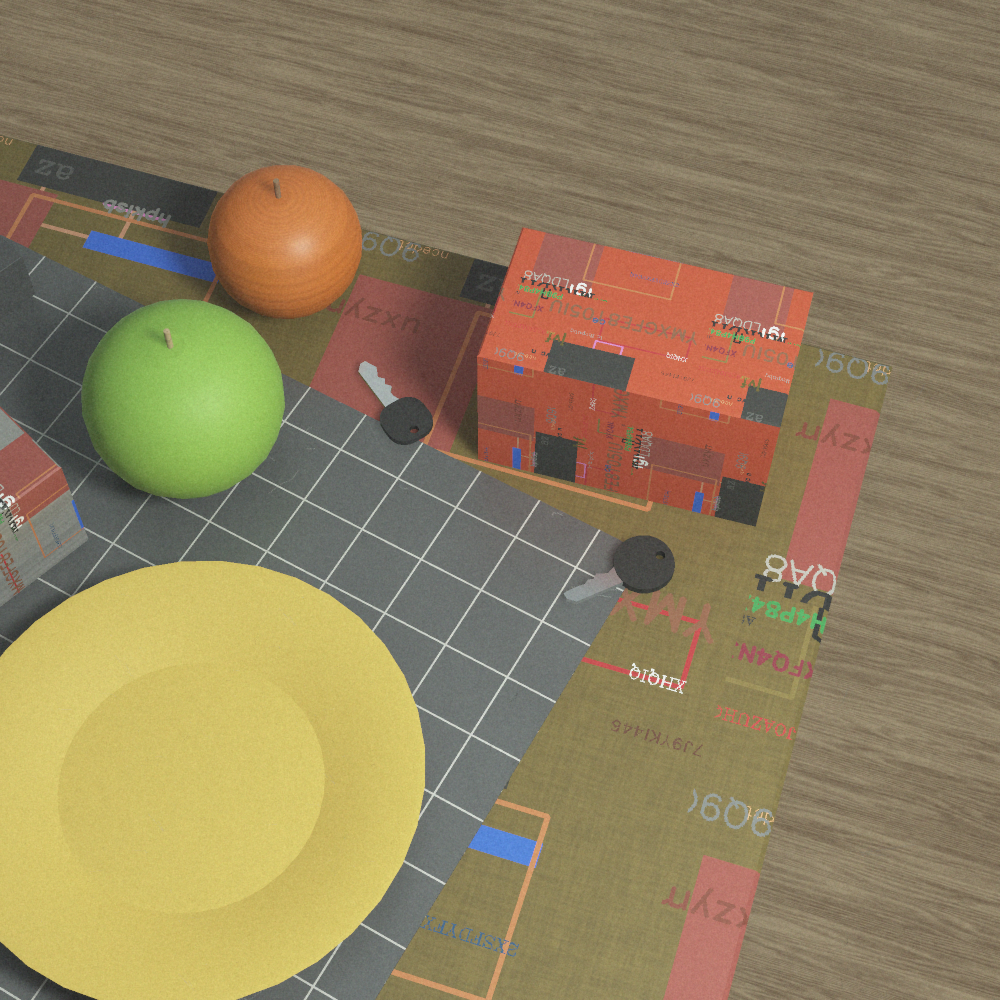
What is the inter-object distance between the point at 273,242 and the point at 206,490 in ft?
0.363

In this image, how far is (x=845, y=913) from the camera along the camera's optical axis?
5.240 feet

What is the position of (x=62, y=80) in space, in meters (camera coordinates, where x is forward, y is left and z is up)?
(2.071, 0.483, 0.463)

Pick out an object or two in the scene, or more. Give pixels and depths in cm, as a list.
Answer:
- key [630,570]: 76.4 cm

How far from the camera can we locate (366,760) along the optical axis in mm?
714

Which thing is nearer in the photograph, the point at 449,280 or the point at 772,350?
the point at 772,350

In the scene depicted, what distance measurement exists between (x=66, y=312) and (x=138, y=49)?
1347mm

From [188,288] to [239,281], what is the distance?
0.179 feet

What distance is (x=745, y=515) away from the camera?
30.46 inches

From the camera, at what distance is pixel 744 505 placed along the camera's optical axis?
0.767 meters

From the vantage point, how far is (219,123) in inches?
80.33

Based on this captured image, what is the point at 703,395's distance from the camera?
719mm

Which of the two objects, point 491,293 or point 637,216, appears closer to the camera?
point 491,293

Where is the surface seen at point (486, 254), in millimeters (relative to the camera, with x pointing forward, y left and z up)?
(1952, 14, 256)

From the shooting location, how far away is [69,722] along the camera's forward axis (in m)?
0.726

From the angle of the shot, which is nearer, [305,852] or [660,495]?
[305,852]

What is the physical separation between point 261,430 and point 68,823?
0.554 feet

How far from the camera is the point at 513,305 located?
0.740 m
